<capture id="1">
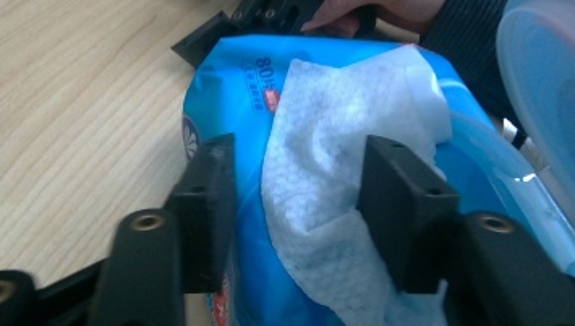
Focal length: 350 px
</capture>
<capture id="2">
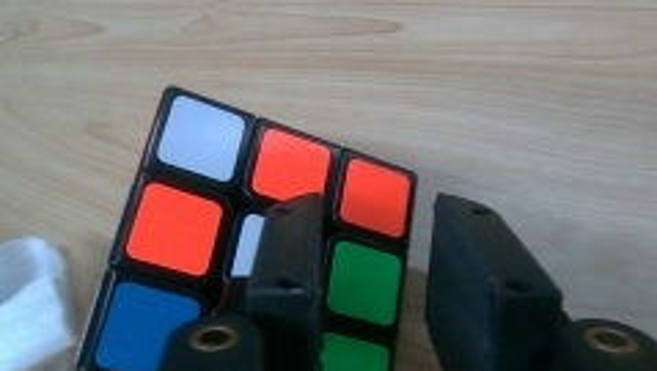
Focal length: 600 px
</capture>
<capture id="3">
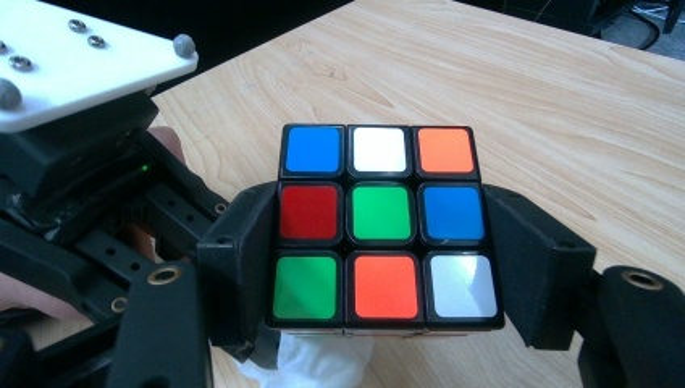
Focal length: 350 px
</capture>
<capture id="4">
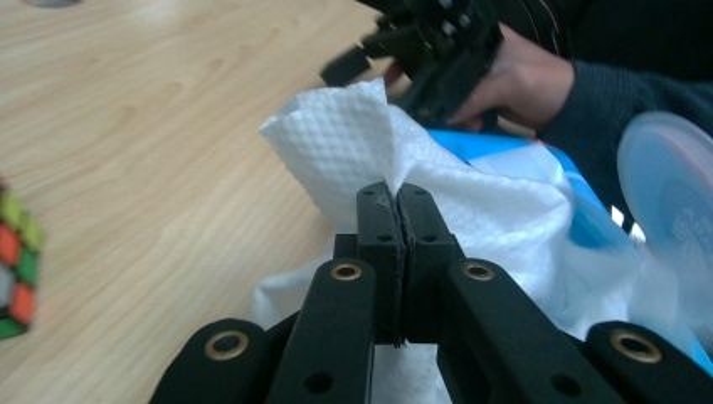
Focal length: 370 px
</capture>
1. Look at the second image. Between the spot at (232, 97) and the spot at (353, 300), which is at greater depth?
the spot at (232, 97)
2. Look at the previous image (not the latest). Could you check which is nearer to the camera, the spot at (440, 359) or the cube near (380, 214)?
the cube near (380, 214)
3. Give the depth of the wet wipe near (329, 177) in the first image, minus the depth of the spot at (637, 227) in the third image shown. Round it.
-0.10 m
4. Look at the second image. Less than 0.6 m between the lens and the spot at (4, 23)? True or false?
true
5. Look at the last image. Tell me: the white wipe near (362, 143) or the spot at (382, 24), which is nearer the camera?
the white wipe near (362, 143)
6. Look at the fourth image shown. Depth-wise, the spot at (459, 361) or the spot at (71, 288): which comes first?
the spot at (459, 361)
